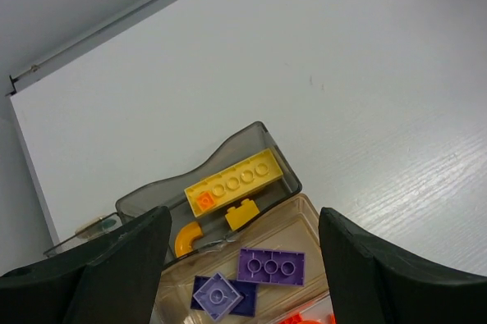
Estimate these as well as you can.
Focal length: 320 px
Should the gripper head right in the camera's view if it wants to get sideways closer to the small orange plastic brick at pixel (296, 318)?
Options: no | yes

yes

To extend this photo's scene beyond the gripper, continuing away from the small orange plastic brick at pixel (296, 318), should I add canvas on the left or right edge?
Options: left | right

left

